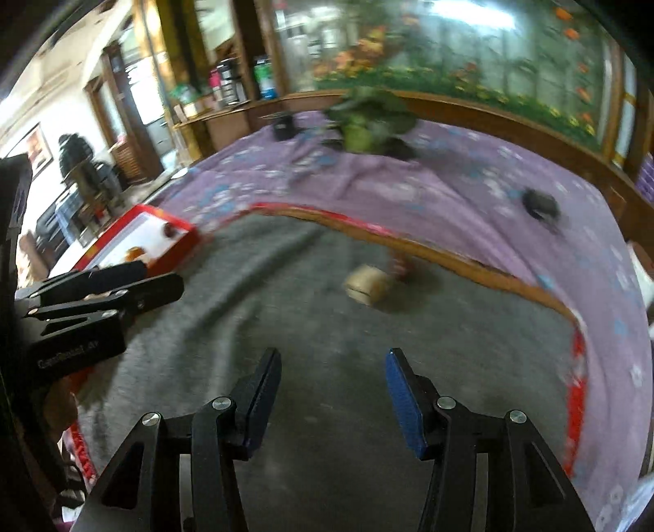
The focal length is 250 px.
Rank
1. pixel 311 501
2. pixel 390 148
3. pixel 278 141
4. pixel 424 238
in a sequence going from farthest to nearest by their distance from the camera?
pixel 278 141 > pixel 390 148 > pixel 424 238 > pixel 311 501

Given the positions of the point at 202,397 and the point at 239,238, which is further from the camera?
the point at 239,238

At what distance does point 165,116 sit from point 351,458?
8.100 ft

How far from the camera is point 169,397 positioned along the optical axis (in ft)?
0.516

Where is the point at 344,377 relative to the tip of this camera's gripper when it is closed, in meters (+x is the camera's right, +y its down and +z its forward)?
(0.009, 0.020, 0.030)

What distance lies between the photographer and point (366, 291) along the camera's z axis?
0.582 ft

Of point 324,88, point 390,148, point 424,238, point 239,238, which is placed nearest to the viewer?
point 424,238

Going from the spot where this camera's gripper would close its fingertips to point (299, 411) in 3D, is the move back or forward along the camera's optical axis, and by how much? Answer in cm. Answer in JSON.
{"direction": "forward", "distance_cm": 1.9}

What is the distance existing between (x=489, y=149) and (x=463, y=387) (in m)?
0.473

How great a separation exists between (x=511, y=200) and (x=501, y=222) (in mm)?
71

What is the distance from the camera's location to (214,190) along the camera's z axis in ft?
1.218

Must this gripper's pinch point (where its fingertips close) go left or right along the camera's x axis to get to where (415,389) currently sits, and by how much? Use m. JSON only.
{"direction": "right", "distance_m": 0.029}

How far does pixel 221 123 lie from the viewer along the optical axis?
1.300 m

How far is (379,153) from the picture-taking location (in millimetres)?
348

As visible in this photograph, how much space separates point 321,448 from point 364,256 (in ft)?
0.512

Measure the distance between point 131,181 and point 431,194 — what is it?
462.1 centimetres

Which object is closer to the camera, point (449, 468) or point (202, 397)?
point (449, 468)

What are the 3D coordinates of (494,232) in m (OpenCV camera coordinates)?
(0.168, -0.059, 0.212)

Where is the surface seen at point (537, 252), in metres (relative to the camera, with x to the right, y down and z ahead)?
(0.226, -0.042, 0.203)

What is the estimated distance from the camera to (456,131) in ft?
1.398

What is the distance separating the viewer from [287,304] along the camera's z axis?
201mm

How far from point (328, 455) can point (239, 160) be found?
1.708 feet

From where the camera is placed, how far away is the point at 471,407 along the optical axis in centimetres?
13.2

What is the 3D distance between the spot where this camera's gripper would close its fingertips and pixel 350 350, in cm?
4.4

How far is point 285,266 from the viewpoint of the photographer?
0.226 m

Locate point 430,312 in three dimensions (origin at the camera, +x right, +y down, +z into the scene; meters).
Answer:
(0.076, 0.016, 0.179)

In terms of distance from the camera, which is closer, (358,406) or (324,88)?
(358,406)
